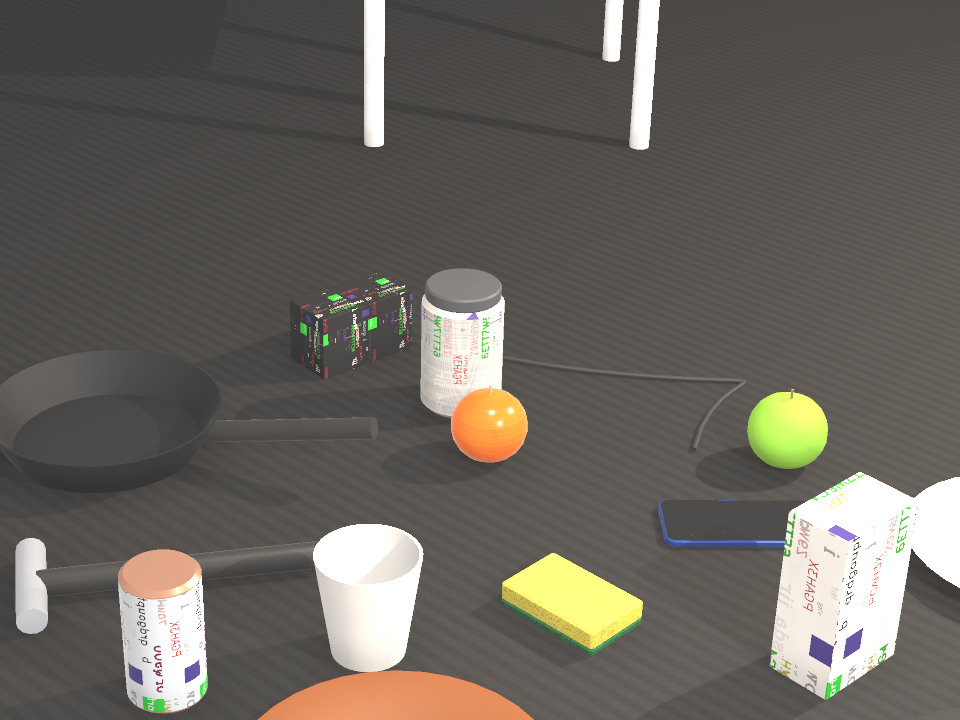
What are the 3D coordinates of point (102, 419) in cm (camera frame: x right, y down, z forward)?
(-39.2, 6.2, 189.4)

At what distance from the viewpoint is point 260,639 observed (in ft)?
5.18

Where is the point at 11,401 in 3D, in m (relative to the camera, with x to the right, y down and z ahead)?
(-0.481, 0.043, 1.876)

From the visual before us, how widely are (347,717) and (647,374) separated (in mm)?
664

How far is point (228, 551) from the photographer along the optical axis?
165.1 cm

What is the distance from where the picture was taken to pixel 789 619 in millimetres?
1528

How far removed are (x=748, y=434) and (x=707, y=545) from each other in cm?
17.0

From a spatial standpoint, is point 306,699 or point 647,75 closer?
point 306,699

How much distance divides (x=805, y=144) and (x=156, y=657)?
1.50m

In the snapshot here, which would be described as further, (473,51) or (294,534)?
(473,51)

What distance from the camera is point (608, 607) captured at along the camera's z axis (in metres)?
1.59

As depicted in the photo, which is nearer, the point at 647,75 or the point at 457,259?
the point at 457,259

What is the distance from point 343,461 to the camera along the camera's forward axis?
184.2 cm

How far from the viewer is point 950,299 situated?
2207 millimetres

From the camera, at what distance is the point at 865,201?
246.7 centimetres

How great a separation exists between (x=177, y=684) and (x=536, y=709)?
0.29m

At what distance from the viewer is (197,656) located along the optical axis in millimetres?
1478
